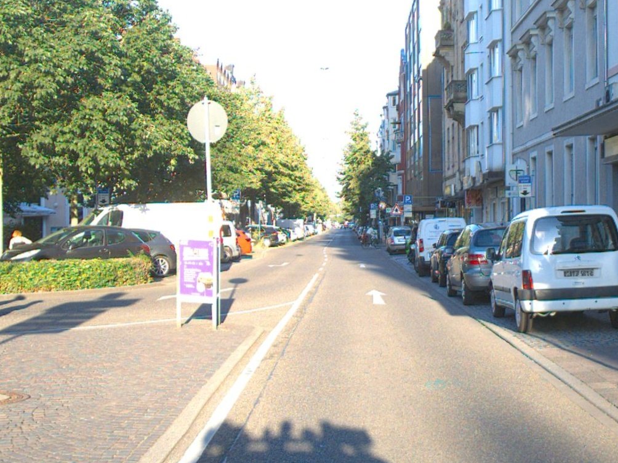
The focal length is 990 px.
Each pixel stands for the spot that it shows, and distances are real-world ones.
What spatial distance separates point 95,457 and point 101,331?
8006 millimetres

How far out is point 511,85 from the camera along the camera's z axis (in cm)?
4081

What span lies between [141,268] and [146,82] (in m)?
11.9

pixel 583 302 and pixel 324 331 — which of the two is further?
pixel 324 331

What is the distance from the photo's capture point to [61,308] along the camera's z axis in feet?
63.4

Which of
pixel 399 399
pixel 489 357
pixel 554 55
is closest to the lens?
pixel 399 399

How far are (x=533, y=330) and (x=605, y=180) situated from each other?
12771 millimetres

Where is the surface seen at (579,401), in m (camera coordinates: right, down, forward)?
(2.51, 1.51, 9.05)

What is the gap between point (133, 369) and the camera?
34.9 feet

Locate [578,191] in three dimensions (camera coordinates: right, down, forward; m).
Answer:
(8.05, -1.14, 29.13)

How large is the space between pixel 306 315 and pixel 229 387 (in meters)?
8.54

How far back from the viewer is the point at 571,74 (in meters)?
30.7

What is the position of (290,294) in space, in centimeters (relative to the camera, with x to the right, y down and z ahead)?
(-42, 143, 2368)

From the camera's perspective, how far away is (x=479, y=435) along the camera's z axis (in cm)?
753

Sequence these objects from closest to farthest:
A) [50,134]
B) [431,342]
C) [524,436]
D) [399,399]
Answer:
[524,436], [399,399], [431,342], [50,134]

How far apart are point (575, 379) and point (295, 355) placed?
142 inches

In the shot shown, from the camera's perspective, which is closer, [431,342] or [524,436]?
[524,436]

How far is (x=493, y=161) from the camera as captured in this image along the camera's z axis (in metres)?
42.6

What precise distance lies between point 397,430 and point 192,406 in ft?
6.15

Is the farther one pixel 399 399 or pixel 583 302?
pixel 583 302

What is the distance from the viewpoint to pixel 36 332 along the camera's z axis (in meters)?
14.9

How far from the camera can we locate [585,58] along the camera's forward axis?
28.2 metres

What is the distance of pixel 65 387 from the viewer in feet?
31.3
